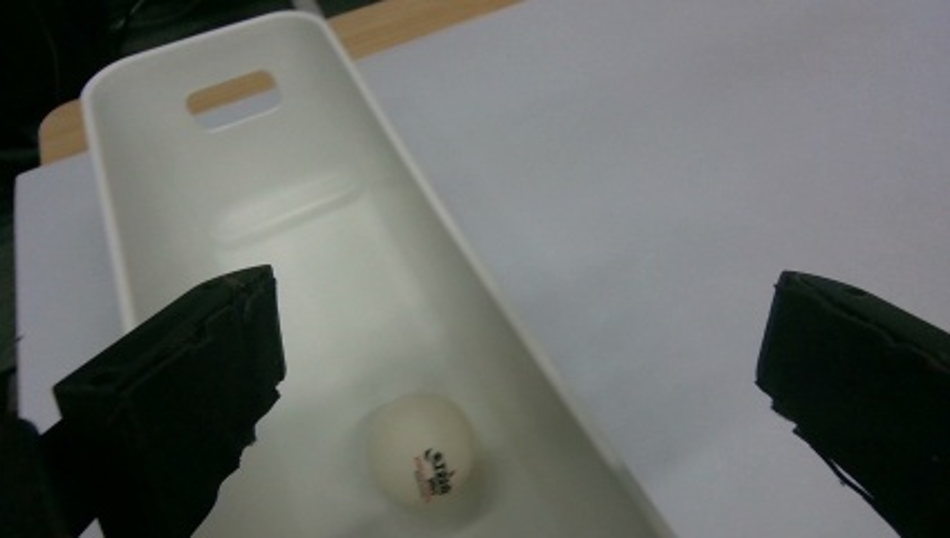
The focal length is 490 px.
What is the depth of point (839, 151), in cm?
28.1
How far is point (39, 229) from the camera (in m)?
0.277
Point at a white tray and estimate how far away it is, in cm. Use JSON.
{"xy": [287, 189], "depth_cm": 27.2}
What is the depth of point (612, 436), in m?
0.201
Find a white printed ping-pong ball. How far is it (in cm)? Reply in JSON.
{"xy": [420, 431], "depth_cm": 17.1}
